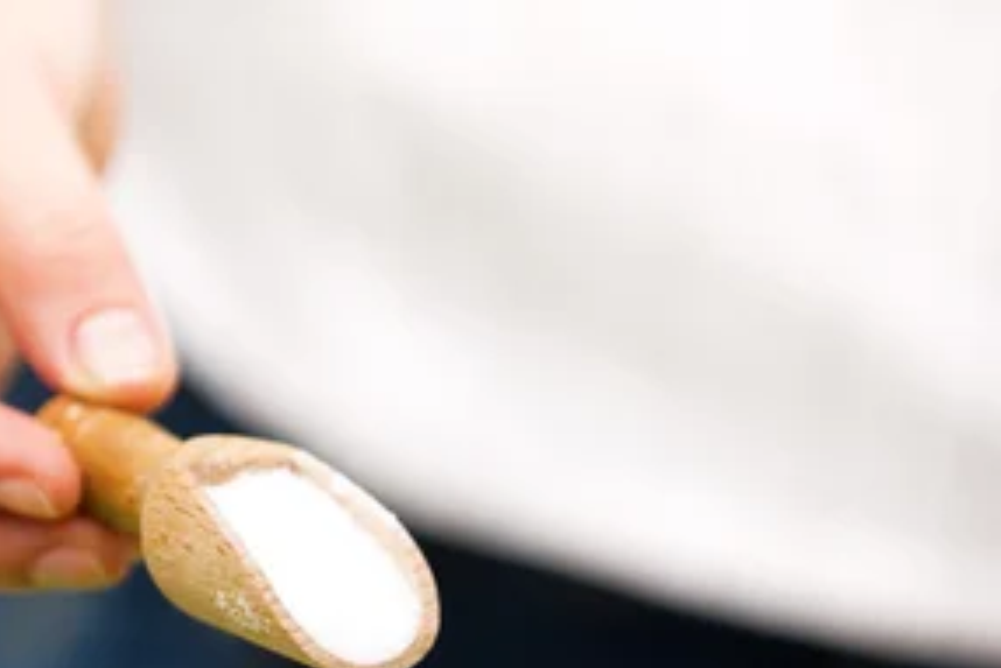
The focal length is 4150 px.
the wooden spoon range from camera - 23.1 inches
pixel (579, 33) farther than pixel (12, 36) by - 6.7 inches
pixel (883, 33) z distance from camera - 32.9 inches
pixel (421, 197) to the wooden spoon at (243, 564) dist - 11.7 inches
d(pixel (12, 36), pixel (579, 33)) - 7.9 inches
